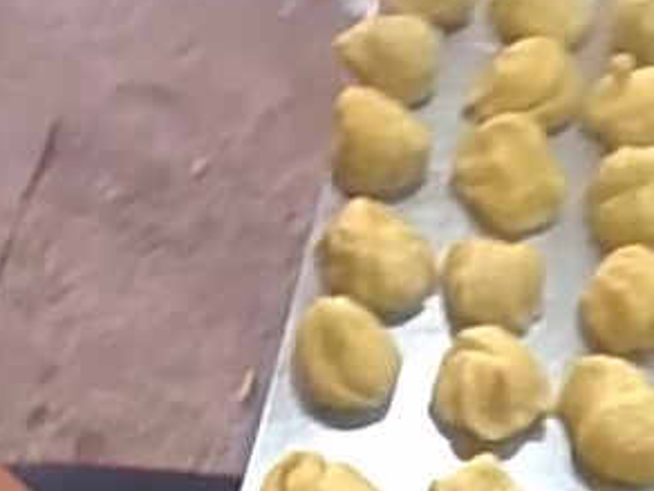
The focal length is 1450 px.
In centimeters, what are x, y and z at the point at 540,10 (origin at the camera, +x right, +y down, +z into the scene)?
(9.1, -10.0, 63.3)

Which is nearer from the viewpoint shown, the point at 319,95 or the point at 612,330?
the point at 612,330

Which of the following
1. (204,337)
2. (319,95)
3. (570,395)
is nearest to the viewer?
(570,395)

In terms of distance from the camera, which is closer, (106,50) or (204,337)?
(204,337)

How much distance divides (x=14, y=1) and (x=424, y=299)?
3.873ft

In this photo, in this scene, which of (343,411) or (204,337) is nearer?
(343,411)

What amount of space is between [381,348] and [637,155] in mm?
137

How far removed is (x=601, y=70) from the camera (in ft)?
2.046

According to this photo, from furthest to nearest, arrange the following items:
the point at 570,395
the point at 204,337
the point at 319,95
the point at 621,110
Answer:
the point at 319,95 > the point at 204,337 > the point at 621,110 > the point at 570,395

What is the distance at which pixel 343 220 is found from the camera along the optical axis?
556mm

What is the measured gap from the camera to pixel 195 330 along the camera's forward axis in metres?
1.432

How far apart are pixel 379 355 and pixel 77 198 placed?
3.378 ft

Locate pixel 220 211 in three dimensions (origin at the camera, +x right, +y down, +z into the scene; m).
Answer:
(-0.112, -0.036, 1.528)

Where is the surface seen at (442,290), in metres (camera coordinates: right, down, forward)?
(0.044, 0.017, 0.558)

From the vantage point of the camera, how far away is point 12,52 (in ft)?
5.316

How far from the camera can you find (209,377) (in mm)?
1400

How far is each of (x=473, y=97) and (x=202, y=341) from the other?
83.5 cm

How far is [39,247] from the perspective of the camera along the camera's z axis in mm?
1481

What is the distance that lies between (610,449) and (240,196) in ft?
3.406

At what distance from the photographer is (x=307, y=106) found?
1559 mm

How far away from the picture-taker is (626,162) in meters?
0.583

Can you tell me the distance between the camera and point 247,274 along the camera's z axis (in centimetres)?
147.8

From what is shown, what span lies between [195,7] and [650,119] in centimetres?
114.5
